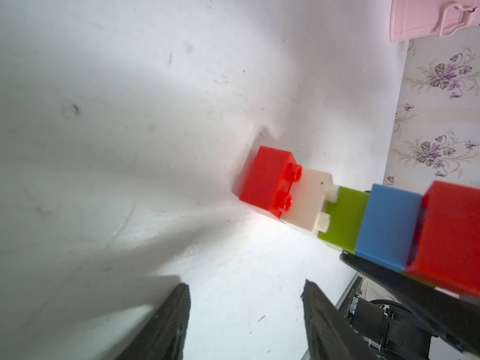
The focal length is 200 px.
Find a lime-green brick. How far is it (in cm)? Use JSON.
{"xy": [344, 215], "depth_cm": 10.3}
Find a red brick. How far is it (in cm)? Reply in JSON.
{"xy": [462, 240], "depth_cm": 7.1}
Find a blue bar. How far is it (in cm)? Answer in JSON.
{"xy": [390, 225], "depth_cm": 8.9}
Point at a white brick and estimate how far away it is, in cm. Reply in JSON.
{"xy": [306, 200], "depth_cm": 10.6}
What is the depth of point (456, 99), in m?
0.579
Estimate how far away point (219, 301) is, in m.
0.112
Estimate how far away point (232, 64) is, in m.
0.089
